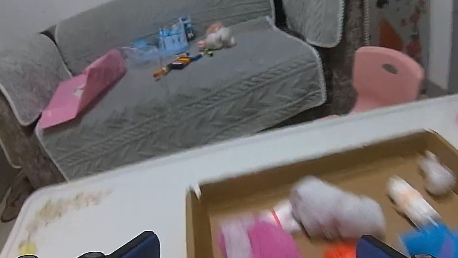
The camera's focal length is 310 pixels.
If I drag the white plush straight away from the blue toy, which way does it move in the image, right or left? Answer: Left
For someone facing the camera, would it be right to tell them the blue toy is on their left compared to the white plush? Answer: Yes
